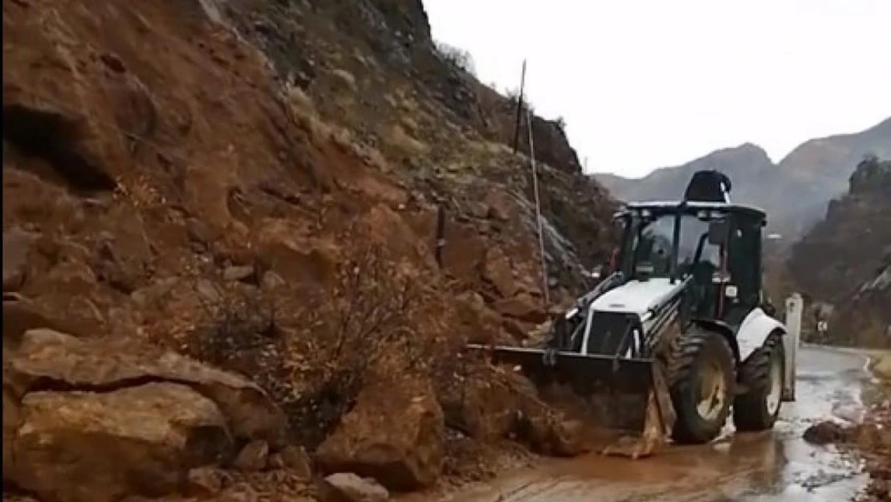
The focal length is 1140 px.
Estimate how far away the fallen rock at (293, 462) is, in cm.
867.2
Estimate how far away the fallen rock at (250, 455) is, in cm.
834.4
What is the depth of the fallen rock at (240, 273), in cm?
1174.2
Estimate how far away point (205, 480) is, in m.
7.766
